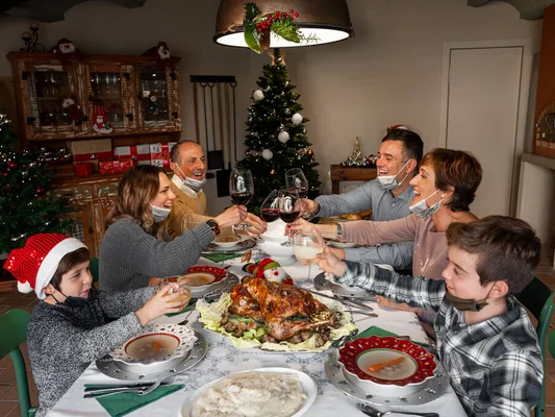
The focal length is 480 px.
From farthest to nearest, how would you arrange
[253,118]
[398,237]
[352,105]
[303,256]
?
[352,105], [253,118], [398,237], [303,256]

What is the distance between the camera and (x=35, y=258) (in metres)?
1.46

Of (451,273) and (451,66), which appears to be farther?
(451,66)

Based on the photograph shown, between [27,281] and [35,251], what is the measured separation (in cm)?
11

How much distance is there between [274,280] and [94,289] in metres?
0.69

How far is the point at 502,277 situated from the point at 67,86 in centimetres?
436

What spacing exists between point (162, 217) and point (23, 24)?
3436 millimetres

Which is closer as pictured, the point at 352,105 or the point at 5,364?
the point at 5,364

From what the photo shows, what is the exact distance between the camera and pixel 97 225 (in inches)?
181

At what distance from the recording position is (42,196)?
159 inches

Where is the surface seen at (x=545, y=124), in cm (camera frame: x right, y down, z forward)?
(269, -84, 481)

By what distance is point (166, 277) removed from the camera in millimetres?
1853

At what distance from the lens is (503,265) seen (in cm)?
126

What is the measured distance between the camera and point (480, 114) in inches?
217

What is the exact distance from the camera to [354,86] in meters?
5.71

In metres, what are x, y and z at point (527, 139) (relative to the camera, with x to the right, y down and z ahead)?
(2.85, -0.79, 5.46)

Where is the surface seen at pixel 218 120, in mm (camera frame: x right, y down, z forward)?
(-723, -1073, 5848)

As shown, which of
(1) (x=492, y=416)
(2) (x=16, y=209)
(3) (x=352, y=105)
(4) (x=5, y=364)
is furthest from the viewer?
(3) (x=352, y=105)

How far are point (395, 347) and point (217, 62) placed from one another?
502 centimetres

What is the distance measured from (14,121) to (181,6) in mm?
2210

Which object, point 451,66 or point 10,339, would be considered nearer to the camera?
point 10,339

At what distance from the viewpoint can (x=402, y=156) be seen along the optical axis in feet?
8.79

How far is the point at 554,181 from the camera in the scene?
5.09 metres
